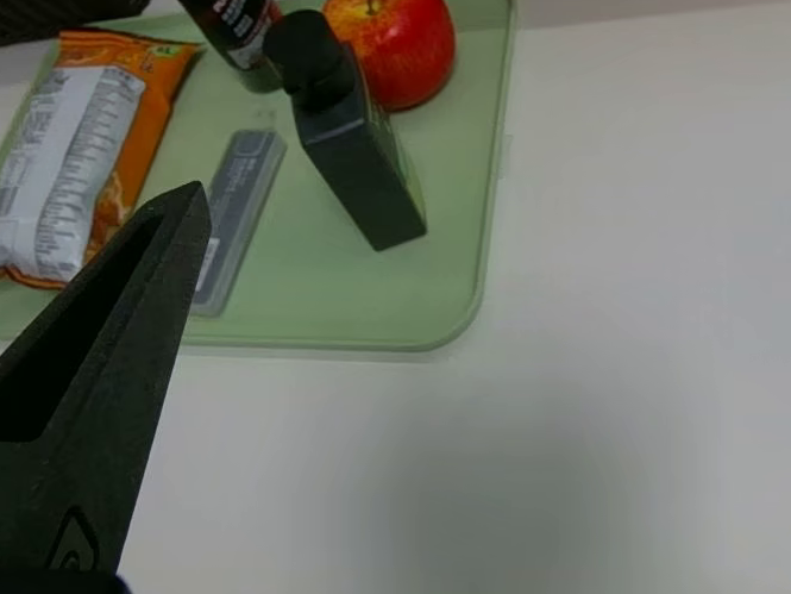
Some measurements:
Can the hand, opened 0.2 meters, get around the snack packet located at column 77, row 161?
A) No B) Yes
B
